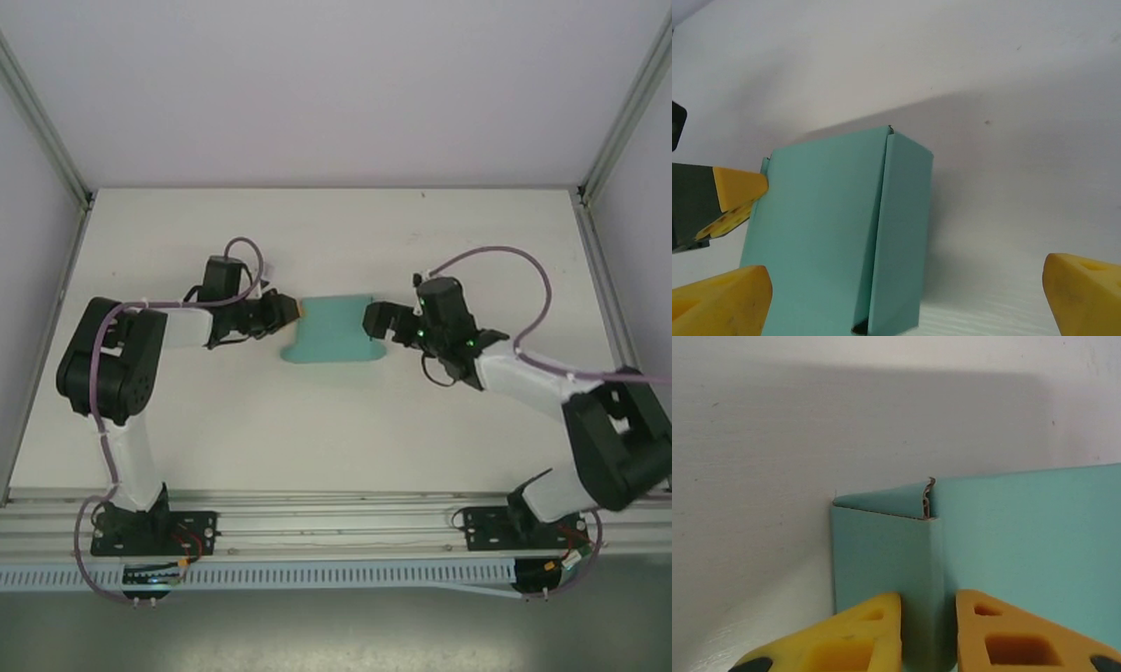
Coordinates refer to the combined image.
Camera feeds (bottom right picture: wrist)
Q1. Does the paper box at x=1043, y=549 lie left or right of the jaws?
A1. right

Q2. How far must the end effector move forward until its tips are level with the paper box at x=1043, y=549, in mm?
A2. 18 mm

